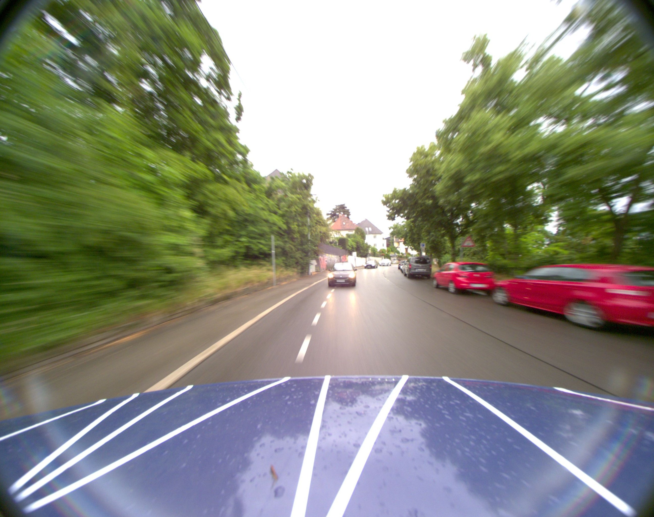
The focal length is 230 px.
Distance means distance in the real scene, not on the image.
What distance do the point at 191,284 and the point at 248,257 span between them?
345 inches

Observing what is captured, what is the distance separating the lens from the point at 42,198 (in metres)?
3.92

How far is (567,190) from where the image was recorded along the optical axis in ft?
25.7

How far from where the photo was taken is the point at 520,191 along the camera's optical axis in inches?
384

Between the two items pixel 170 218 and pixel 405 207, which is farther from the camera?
pixel 405 207

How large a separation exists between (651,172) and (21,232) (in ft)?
43.6

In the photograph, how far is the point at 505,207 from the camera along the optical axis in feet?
32.1

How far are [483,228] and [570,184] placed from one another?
4.41 metres

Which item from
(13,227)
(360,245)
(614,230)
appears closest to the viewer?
(13,227)

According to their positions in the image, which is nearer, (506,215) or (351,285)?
(506,215)

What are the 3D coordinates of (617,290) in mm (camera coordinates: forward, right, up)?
(4589, 5786, -586)

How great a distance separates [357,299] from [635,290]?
7.38m

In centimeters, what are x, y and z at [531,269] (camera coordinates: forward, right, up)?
(1459, 1291, -56)

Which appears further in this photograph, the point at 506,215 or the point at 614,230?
the point at 614,230

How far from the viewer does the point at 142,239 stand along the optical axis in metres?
5.02

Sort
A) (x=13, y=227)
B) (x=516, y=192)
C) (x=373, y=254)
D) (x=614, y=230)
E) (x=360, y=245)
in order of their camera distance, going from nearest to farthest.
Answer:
1. (x=13, y=227)
2. (x=516, y=192)
3. (x=614, y=230)
4. (x=360, y=245)
5. (x=373, y=254)

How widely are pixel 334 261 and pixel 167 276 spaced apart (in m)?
29.9

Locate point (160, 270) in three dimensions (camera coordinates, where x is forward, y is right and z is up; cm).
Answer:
(550, -401, -22)

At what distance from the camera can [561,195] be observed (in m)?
7.72

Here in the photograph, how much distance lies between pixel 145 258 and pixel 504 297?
34.2 feet

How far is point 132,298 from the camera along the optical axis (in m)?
5.39

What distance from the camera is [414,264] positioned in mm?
19335

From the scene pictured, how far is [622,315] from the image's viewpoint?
14.5ft
